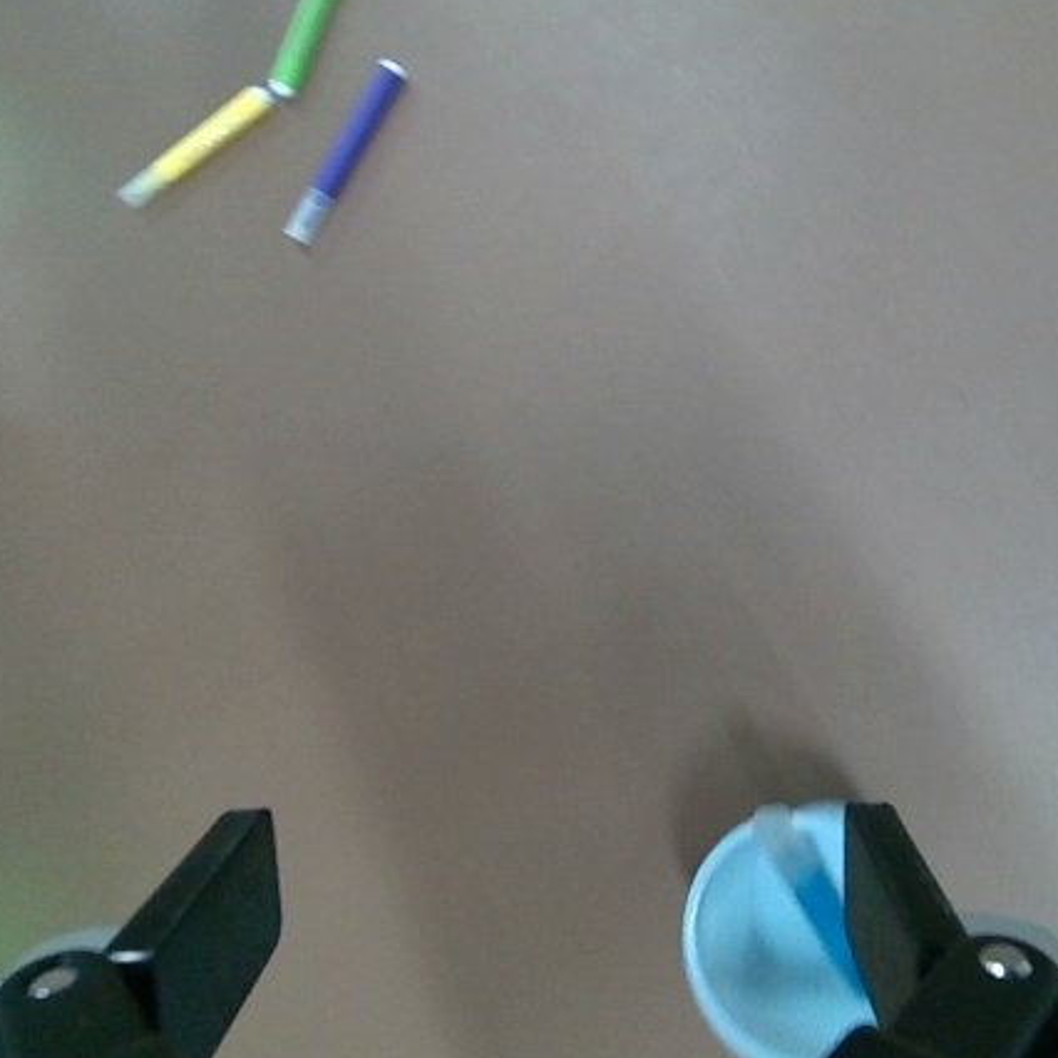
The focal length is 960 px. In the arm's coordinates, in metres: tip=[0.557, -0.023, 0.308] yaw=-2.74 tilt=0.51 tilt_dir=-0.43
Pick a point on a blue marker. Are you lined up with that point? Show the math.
Blue marker: at (823, 910)
Going straight down, the gripper lands at: (834, 753)
Offset right in the image ≈ 0.003 m
Offset up in the image ≈ -0.055 m
Image right, in the arm's axes = (cos(yaw), sin(yaw)) = (cos(-2.74), sin(-2.74)) = (-0.920, -0.391)
Image up, in the arm's axes = (-sin(yaw), cos(yaw)) = (0.391, -0.920)
Move = offset right · image right + offset up · image up = 0.003 · (-0.920, -0.391) + (-0.055) · (0.391, -0.920) = (-0.024, 0.049) m
New position = tip + move = (0.557, -0.023) + (-0.024, 0.049) = (0.533, 0.026) m
Length of the move = √((-0.024)² + 0.049²) = 0.055 m
Lined up (within 0.02 m)? 0.055 ≥ 0.02, so no
